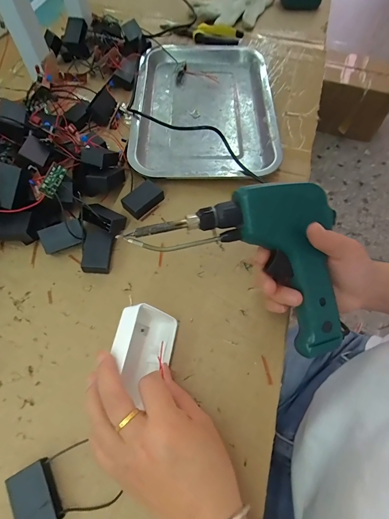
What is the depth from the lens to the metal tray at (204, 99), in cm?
44.7
